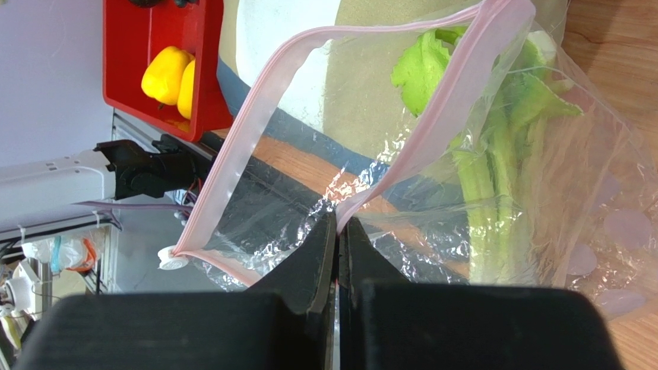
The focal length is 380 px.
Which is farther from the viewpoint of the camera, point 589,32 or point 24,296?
point 24,296

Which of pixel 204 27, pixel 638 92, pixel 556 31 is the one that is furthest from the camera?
pixel 204 27

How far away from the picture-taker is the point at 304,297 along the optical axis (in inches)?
2.93

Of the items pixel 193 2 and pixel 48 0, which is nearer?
pixel 193 2

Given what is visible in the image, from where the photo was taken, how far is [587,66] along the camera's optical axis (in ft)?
1.011

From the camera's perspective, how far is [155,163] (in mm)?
596

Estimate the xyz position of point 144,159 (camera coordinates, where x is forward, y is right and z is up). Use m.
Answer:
(0.575, -0.275, 0.038)

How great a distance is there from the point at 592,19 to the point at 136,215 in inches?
33.99

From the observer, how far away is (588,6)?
0.301 meters

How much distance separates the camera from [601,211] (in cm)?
29.0

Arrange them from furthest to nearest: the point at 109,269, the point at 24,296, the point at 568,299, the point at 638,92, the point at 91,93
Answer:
the point at 24,296
the point at 109,269
the point at 91,93
the point at 638,92
the point at 568,299

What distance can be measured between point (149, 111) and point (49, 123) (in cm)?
28.4

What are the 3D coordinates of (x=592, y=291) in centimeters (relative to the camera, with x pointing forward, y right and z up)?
(30.2, 21.2, -8.6)

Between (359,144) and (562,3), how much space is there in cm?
17.3

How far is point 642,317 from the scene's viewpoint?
1.023ft

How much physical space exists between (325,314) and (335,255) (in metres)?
0.032

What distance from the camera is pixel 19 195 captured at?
0.477 metres

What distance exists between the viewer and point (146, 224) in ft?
2.713

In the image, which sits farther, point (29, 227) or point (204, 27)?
point (29, 227)

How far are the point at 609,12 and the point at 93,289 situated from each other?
1272 millimetres

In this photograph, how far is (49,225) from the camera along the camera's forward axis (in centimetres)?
82.7

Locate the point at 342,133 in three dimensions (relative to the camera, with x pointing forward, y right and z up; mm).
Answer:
(312, 12, 42)

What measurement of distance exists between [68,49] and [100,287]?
2.098 ft
